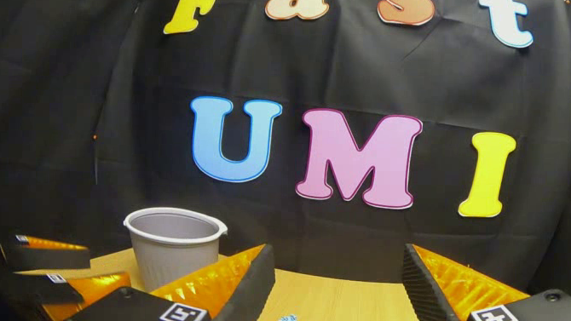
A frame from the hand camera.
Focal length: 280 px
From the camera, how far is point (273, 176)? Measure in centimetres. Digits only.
78.9
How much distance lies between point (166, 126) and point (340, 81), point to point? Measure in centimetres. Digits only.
58.7
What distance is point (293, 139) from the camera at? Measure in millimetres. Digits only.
771
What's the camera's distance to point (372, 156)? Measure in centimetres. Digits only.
71.4
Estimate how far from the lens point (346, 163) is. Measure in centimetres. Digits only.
73.1
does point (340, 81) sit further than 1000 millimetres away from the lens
No.
